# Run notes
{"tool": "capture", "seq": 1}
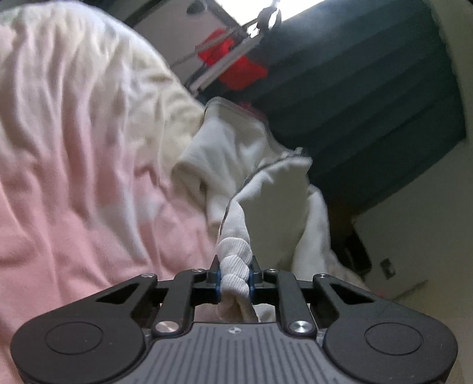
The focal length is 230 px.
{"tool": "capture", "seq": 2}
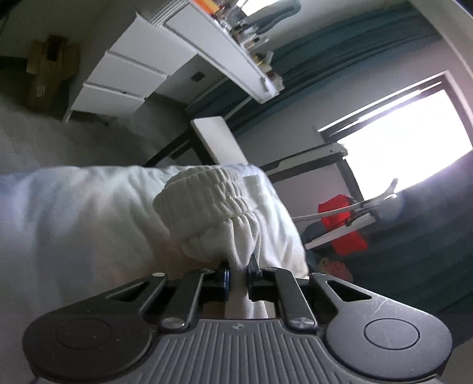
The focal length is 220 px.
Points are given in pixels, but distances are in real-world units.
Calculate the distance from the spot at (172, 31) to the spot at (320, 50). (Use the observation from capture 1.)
1.0 m
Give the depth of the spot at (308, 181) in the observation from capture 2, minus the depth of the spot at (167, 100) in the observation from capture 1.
1.3 m
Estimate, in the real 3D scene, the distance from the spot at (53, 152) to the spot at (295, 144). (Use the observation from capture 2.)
1.6 m
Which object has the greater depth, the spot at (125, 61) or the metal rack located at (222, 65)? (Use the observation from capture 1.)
the metal rack located at (222, 65)
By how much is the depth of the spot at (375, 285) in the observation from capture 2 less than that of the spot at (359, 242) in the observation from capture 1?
0.3 m
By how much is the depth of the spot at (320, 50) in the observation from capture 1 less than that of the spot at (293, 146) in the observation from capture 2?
0.5 m
